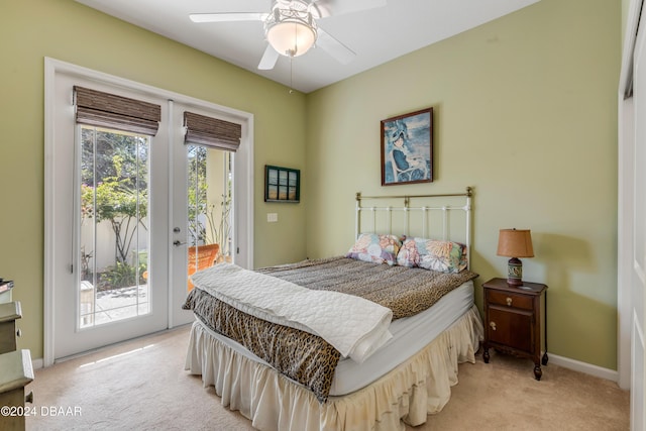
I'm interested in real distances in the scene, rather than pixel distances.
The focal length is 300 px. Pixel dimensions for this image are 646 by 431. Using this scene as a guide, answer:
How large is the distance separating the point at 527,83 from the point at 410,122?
3.34ft

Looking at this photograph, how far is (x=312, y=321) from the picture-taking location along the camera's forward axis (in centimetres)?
139

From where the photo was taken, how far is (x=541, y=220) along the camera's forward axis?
2.41 metres

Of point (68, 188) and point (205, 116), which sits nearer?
point (68, 188)

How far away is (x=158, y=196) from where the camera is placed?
295 cm

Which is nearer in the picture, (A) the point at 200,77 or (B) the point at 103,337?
(B) the point at 103,337

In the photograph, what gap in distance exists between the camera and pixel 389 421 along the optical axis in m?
1.53

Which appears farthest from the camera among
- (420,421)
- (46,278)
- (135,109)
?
(135,109)

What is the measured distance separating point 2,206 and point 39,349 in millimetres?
1112

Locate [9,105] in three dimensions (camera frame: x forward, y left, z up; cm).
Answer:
(218, 227, 80)

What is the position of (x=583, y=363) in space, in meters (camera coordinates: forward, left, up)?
(2.26, -1.95, -1.11)

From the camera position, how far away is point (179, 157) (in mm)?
3082

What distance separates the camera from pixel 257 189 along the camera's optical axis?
3.71 meters

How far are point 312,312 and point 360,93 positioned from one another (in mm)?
2964

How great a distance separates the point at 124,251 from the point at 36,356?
0.95 meters

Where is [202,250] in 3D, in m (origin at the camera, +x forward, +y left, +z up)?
(3.28, 1.31, -0.38)

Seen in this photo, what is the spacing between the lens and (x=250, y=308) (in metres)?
1.66

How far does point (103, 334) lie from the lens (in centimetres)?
264

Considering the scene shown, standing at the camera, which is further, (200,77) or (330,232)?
(330,232)

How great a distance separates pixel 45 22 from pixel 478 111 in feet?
11.8

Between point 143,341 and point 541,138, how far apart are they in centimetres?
385

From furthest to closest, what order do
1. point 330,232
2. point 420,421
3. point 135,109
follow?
point 330,232 > point 135,109 > point 420,421

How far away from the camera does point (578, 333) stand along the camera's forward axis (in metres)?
2.28
